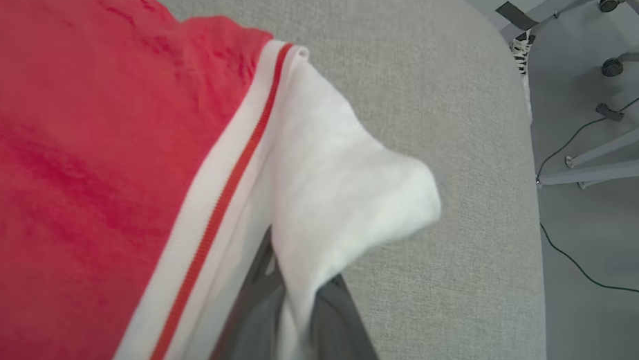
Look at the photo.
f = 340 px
**If you measured straight from the garment seen at (12,160) to point (241,12) with a ruler, what would you get? No need to be exact. Write numbers in words.**
Thirteen centimetres

**Order the garment seen at (12,160) and point (241,12) by distance to the camera: which is closest?**
The garment seen at (12,160)

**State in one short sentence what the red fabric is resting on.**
The red fabric is on a grey, textured surface.

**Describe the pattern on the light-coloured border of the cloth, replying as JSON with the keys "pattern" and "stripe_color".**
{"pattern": "single stripe", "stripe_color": "red"}

**From this vantage point, how far off is point (17,174)? No need to be exact. Write numbers in words.**
Eleven centimetres

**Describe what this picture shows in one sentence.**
A dark gripper at the bottom edge is at the white edge of a red fabric item with a red stripe, over a grey surface, with the floor, cables and some furniture legs at the right.

